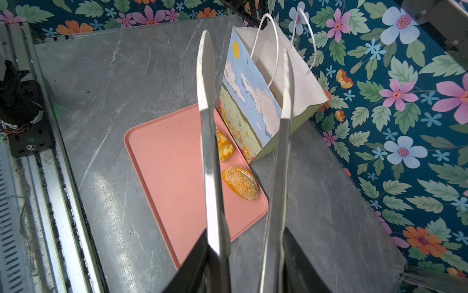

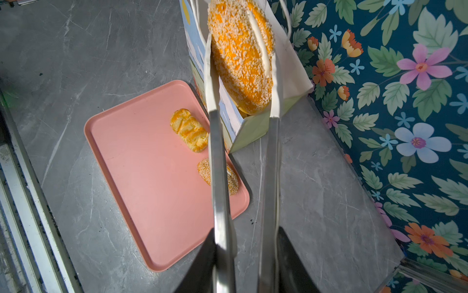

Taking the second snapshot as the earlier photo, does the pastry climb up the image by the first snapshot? no
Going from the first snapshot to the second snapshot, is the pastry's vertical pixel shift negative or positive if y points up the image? positive
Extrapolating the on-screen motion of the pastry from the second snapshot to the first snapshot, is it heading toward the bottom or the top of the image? the bottom
